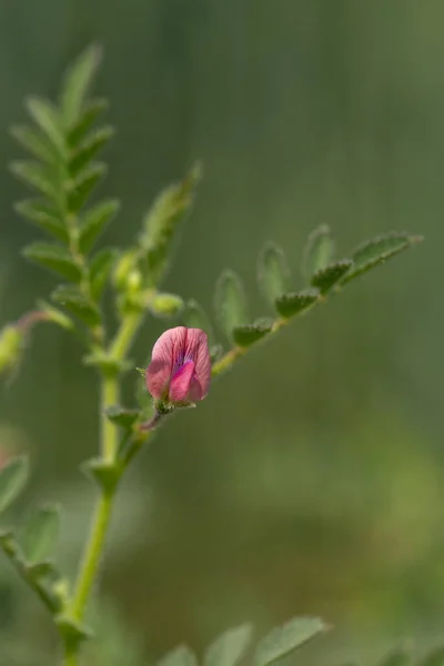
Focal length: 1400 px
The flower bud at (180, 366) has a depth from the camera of 16.7 cm.
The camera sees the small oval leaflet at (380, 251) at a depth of 18.7 cm.
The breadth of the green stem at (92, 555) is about 0.2 cm.
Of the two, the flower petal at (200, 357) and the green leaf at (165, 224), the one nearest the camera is the flower petal.
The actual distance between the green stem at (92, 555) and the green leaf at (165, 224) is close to 4.9 cm.
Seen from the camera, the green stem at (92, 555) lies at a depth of 19.9 cm.
